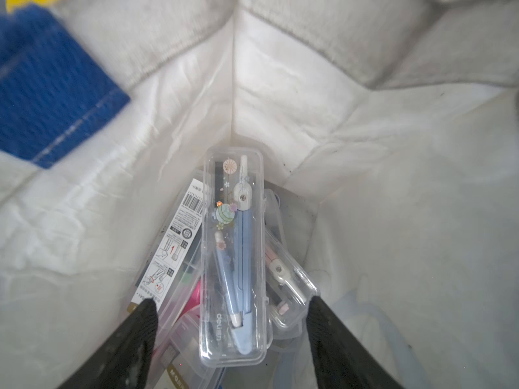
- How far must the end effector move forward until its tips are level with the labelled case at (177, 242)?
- Approx. 75 mm
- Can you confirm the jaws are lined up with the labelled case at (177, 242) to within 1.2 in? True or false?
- False
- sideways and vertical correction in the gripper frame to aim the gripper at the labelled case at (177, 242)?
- Left 40 mm, down 25 mm
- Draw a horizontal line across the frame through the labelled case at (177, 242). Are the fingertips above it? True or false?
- False
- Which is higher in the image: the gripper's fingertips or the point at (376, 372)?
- The gripper's fingertips
